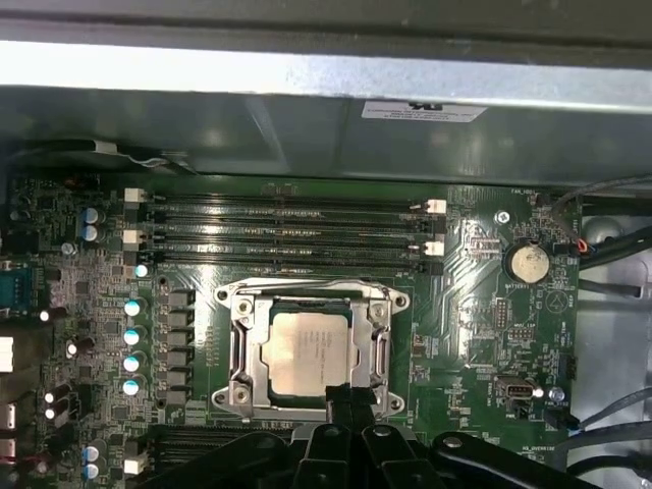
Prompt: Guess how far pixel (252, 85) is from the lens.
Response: 6.4 cm.

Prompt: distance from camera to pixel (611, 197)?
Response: 23.2 cm from the camera.

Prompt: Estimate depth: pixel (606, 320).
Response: 23.4 cm.

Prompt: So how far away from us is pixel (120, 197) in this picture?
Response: Around 21.4 cm.

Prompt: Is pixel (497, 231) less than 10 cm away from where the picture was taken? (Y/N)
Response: N

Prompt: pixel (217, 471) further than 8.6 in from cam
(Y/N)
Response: N

